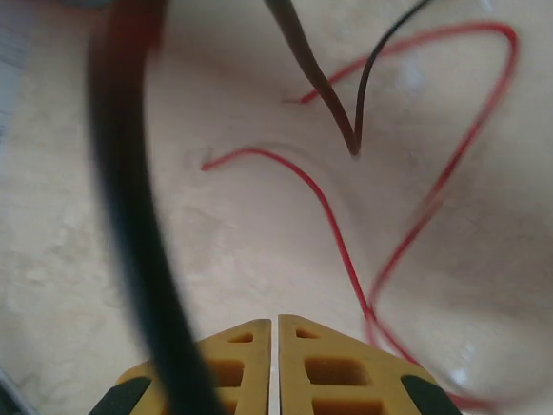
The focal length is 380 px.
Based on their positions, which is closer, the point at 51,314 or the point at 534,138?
the point at 534,138

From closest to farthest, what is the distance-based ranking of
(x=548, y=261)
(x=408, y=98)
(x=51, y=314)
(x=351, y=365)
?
1. (x=351, y=365)
2. (x=548, y=261)
3. (x=408, y=98)
4. (x=51, y=314)

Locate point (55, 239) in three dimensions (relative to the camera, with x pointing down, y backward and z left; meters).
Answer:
(0.031, -0.367, 0.218)

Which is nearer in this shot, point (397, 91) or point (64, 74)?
point (397, 91)

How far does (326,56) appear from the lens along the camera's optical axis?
0.206m

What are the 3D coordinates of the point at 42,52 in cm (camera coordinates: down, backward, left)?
(-19.3, -45.7, 29.2)

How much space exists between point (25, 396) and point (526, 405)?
41.6cm

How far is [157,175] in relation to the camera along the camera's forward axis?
0.925 feet

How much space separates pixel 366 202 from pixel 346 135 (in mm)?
37

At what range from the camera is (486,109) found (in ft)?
0.510

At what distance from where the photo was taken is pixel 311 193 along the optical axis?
0.200 meters

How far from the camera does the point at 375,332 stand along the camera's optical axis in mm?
171

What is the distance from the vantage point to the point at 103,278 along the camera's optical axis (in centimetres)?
30.8

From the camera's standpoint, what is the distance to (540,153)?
0.468ft

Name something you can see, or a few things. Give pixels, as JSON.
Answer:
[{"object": "black cable", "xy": [123, 163]}]

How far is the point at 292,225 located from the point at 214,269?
63 mm

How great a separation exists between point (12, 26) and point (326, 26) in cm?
55.7

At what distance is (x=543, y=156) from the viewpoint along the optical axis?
0.142 m
